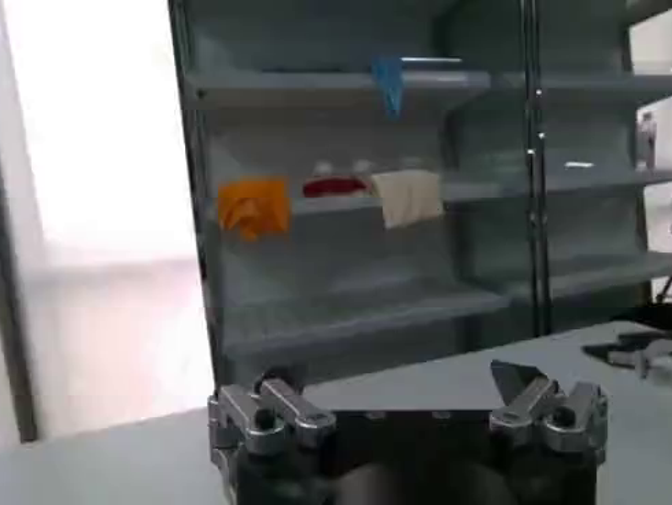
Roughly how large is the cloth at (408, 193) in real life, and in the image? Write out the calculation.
Physical size ≈ 15.6 cm
Opposite edges: (404, 170), (413, 223)
Size in pixels = √((413 - 404)² + (223 - 170)²) = 54 px
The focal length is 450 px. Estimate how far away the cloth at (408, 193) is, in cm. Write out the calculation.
Distance = focal length · physical size / size in pixels = 450 · 15.6 / 54 = 130.0 cm
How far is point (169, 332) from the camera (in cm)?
170.3
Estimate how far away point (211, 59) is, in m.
1.50
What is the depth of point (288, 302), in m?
1.56
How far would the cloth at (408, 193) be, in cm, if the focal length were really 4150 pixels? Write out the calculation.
Distance = focal length · physical size / size in pixels = 4150 · 15.6 / 54 = 1198.9 cm
